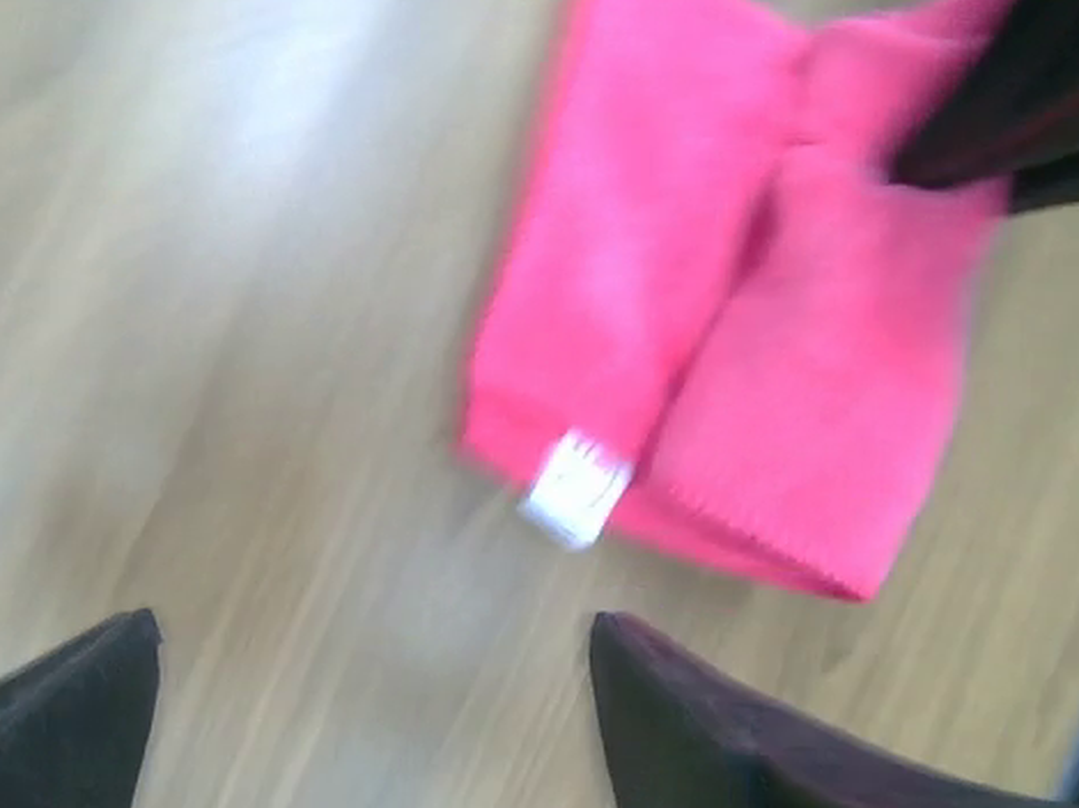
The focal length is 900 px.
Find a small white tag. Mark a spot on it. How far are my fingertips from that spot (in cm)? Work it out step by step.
Where the fingertips would meet: at (373, 627), depth ≈ 14.9 cm
Small white tag: at (581, 480), depth ≈ 26.3 cm
Ahead = object depth - fingertip depth = 26.3 - 14.9 = 11.4 cm
Right of the fingertips ≈ 5.6 cm
Down from the fingertips ≈ -3.0 cm
Straight-line distance = sqrt(ahead^2 + right^2 + down^2) = sqrt(11.4^2 + 5.6^2 + (-3.0)^2) = 13.1 cm
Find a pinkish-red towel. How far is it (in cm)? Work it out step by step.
Pixel: (726, 308)
Opposite edges: (672, 550), (802, 29)
Apparent size = sqrt((802 - 672)^2 + (550 - 29)^2) = 537 px
Physical size ≈ 16.0 cm
Distance from the camera = focal length * physical size / apparent size = 900 * 16.0 / 537 = 26.8 cm
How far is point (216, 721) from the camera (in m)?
0.253
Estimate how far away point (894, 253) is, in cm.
23.1
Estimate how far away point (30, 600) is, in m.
0.239
